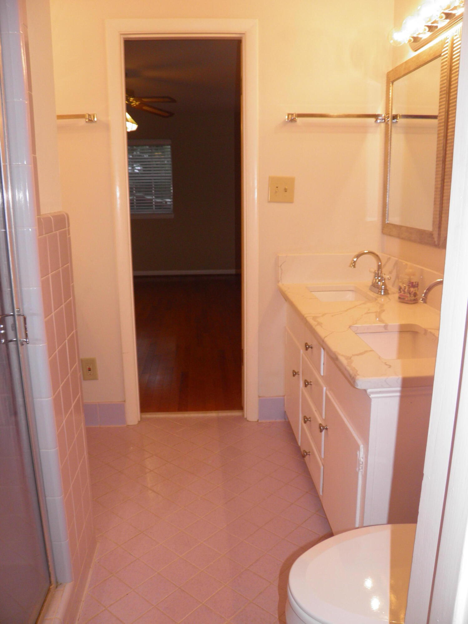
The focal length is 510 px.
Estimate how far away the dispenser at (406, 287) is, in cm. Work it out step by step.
Edge pixels: (409, 266), (407, 303)
Actual span ≈ 17.2 cm
Apparent span = sqrt((409 - 407)^2 + (303 - 266)^2) = 37 px
Distance = focal length * actual span / apparent span = 510 * 17.2 / 37 = 237.1 cm
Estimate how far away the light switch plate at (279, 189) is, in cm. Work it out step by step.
Edge pixels: (281, 176), (281, 203)
Actual span ≈ 14.3 cm
Apparent span = 203 - 176 = 27 px
Distance = focal length * actual span / apparent span = 510 * 14.3 / 27 = 270.1 cm
